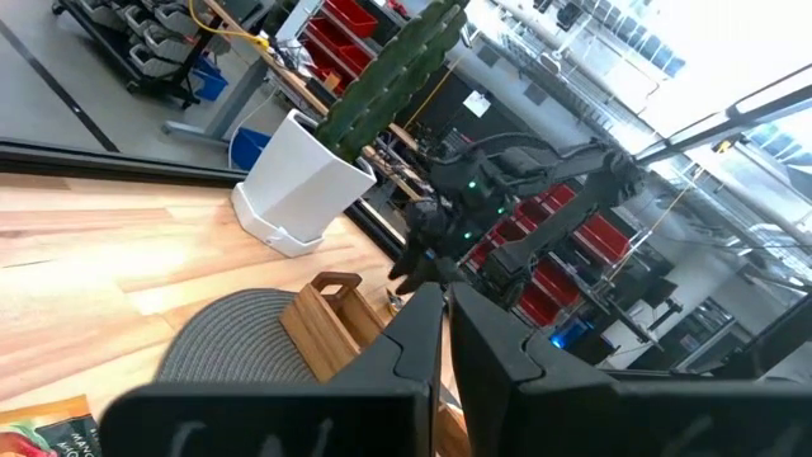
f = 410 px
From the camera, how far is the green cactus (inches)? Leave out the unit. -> 18.4
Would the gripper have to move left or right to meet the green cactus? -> left
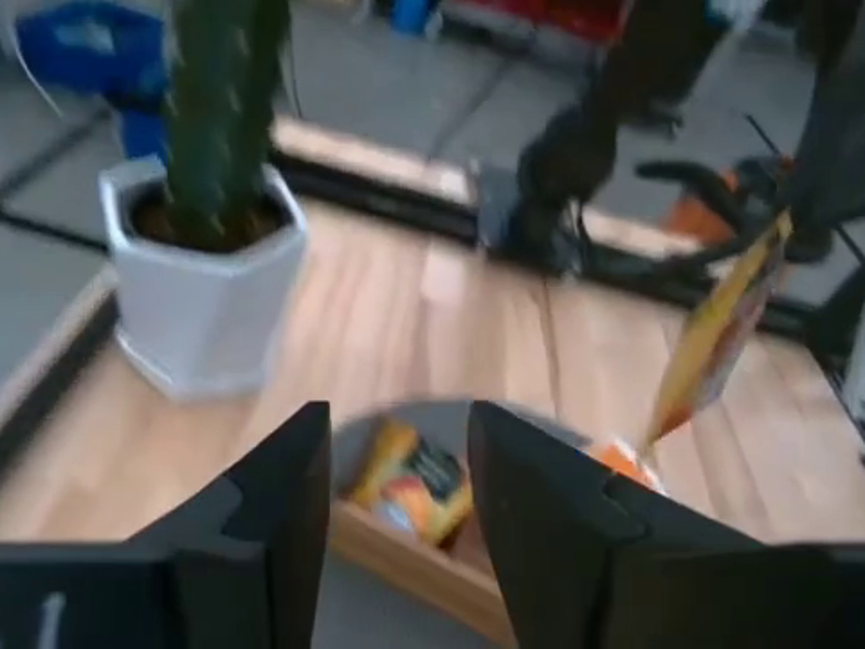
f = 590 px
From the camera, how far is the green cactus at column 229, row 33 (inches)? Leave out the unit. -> 11.5
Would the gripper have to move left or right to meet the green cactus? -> left
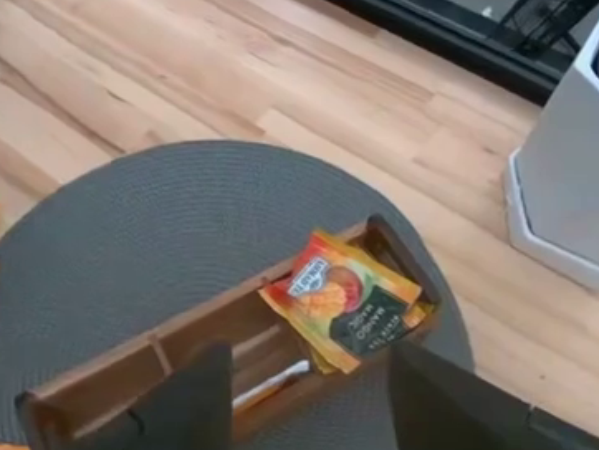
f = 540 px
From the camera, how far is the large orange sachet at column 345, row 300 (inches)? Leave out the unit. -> 12.4
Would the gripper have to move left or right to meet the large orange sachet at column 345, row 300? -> right
